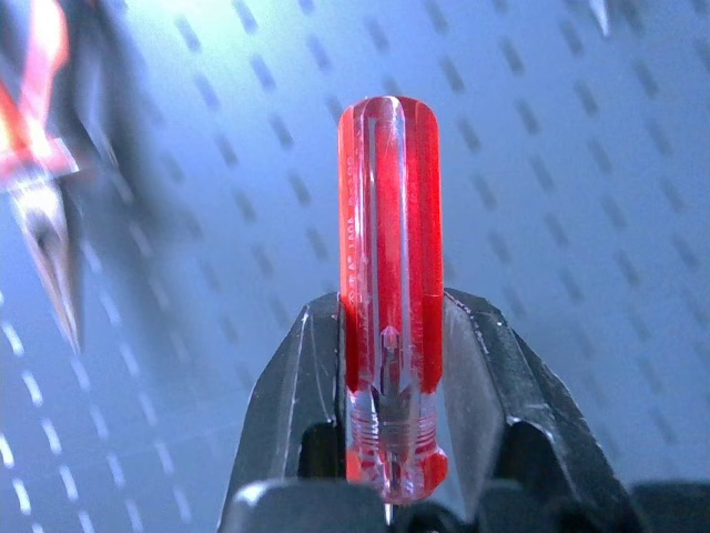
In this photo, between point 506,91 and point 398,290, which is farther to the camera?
point 506,91

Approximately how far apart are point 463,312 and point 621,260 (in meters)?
0.134

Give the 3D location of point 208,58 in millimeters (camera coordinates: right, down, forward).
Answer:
(-61, -87, 180)

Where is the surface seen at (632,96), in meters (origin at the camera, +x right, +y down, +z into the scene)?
(0.115, -0.072, 0.179)

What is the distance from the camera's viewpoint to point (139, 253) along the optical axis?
0.180 m

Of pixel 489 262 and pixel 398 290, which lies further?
pixel 489 262

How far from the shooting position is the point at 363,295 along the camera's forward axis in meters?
0.092

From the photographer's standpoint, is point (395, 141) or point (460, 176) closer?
point (395, 141)

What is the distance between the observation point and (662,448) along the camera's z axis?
0.182m

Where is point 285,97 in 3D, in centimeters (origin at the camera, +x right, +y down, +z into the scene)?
(-2.9, -7.1, 18.0)

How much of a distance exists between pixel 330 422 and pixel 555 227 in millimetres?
153

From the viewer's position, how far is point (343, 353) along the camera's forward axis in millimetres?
77

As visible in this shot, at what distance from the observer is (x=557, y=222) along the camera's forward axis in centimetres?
18.2

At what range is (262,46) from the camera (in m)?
0.180

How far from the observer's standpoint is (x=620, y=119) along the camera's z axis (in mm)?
180

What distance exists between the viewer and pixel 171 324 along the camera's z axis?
0.183 meters

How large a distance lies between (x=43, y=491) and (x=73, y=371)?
54mm

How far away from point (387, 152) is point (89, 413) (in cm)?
17.4

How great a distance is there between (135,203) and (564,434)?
0.575 feet

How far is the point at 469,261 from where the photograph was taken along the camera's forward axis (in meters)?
0.183

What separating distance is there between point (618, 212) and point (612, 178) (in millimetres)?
15
